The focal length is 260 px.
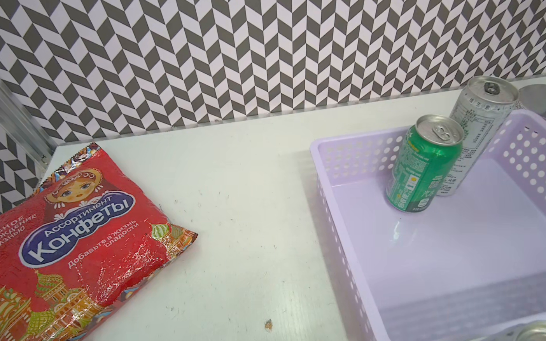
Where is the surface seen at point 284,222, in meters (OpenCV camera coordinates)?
(0.018, 0.072, 0.371)

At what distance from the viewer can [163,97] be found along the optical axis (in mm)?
523

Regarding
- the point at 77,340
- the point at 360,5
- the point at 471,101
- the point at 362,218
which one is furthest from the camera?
the point at 360,5

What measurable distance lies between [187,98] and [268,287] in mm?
378

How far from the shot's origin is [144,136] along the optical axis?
1.726 ft

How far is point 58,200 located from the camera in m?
0.376

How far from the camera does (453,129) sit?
30.8cm

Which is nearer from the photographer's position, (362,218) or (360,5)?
(362,218)

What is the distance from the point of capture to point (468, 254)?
1.044 ft

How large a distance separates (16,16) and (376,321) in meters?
0.587

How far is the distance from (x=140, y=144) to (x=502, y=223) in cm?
60.2

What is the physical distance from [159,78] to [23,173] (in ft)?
0.921

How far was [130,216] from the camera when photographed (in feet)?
1.118

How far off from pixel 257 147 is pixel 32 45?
363mm

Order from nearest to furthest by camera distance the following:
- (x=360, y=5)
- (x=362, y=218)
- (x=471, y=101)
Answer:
1. (x=471, y=101)
2. (x=362, y=218)
3. (x=360, y=5)

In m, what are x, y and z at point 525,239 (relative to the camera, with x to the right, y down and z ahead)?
(0.344, 0.086, 0.330)

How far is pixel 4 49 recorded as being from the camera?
0.442 m

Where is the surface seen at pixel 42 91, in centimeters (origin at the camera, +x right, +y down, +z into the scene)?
(-38.5, -11.9, 48.4)

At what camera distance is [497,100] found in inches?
11.45

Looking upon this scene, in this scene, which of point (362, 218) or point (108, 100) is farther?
point (108, 100)

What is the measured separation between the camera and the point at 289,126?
52.5 cm

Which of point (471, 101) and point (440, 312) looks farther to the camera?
point (471, 101)

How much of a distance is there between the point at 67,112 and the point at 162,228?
338 millimetres
